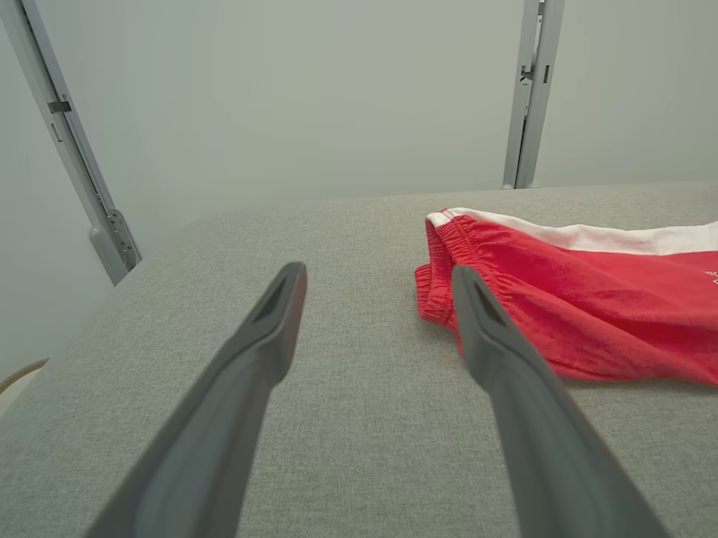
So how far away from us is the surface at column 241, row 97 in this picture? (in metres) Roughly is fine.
Roughly 0.77 m.
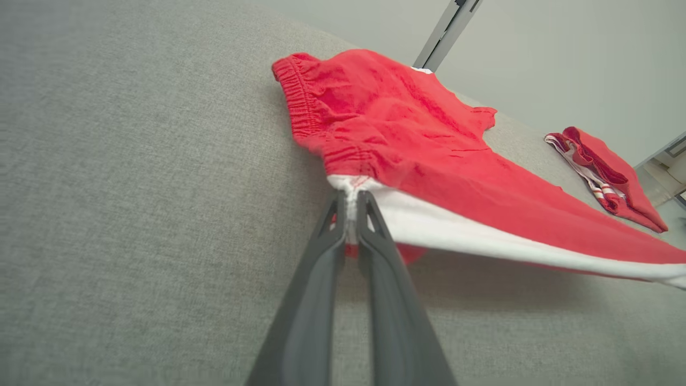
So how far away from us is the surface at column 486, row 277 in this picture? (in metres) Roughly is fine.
Roughly 0.20 m.
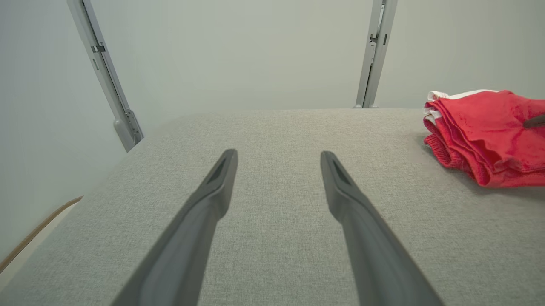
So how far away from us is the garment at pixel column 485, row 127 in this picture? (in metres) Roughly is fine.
Roughly 0.27 m.
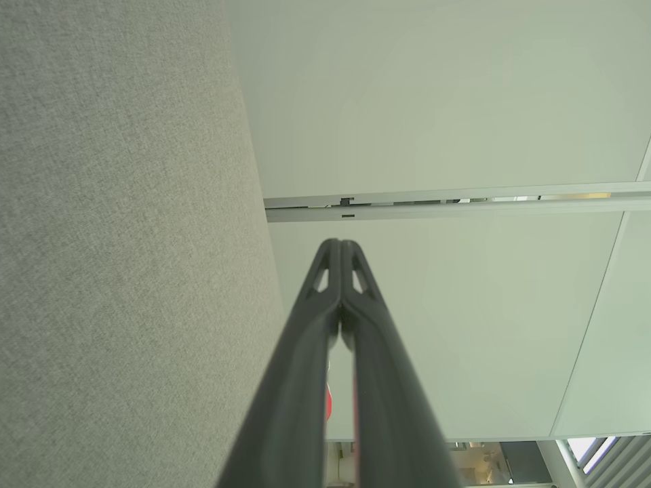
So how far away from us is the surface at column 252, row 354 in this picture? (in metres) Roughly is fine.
Roughly 0.39 m.
